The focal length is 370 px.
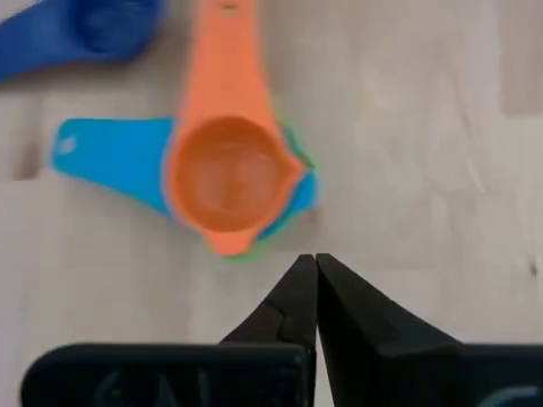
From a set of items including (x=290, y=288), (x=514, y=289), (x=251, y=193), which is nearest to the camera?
(x=290, y=288)

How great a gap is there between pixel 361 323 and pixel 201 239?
6.32 inches

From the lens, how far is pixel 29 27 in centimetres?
20.8

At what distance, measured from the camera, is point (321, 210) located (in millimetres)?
213

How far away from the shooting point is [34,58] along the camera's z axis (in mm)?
207

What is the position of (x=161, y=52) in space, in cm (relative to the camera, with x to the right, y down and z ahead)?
(-6.7, -9.2, 22.4)

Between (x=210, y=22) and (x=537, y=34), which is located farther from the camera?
(x=537, y=34)

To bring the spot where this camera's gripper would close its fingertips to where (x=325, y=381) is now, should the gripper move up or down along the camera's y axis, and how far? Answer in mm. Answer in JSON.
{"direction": "down", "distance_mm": 81}

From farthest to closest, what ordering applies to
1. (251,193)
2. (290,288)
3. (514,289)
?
(514,289), (251,193), (290,288)

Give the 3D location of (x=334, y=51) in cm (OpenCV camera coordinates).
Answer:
(3.8, -9.2, 22.1)

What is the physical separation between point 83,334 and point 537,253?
0.267 metres

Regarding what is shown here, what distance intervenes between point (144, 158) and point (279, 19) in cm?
12.2

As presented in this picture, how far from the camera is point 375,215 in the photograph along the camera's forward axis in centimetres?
21.2

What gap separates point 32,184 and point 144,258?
0.268 feet

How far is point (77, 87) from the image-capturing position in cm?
22.5

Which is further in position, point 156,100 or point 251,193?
point 156,100

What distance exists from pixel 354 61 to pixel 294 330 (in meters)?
0.196

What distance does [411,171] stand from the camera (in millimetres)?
213

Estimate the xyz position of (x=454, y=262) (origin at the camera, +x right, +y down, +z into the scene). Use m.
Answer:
(0.105, 0.034, 0.208)

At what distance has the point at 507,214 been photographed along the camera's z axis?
0.209 m

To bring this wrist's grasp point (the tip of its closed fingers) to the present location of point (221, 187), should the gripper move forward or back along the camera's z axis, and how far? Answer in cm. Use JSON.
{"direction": "forward", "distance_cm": 7.3}

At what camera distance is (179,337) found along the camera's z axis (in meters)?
0.211

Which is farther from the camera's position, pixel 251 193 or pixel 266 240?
pixel 266 240

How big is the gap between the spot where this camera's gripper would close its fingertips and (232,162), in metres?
0.089

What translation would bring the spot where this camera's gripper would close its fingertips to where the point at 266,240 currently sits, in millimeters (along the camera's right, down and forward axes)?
(-15, 2, 104)

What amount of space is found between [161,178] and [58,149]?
6.3 cm

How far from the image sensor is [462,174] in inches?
8.34
